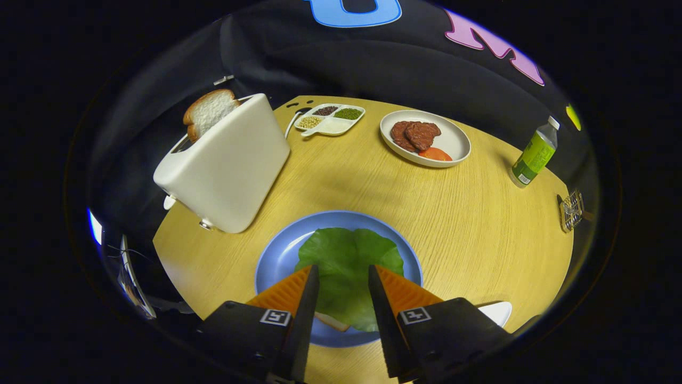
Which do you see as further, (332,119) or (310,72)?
(310,72)

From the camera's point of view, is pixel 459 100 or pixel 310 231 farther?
pixel 459 100

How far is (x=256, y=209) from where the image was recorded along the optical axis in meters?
0.254

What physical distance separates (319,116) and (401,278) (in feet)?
1.407

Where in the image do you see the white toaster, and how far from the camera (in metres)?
[226,165], 0.181 metres

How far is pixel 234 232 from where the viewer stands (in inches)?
9.19

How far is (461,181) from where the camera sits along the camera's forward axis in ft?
0.880

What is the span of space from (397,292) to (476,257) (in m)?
0.188

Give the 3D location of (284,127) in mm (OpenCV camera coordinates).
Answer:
(-169, -227, 423)

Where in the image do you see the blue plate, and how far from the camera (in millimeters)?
(277, 256), 206 millimeters

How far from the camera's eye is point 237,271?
21.8 cm

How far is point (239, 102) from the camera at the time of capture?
18.9 cm

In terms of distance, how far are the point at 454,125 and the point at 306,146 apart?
1.166ft

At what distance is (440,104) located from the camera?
1.326ft

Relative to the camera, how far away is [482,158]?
29.6 cm

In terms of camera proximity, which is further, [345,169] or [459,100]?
[459,100]

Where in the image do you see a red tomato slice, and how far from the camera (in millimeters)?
[435,154], 295 millimeters

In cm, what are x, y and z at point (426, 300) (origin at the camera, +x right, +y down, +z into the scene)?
(4.8, 6.9, 7.9)

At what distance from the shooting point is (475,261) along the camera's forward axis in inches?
7.40

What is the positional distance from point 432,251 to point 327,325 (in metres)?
0.175
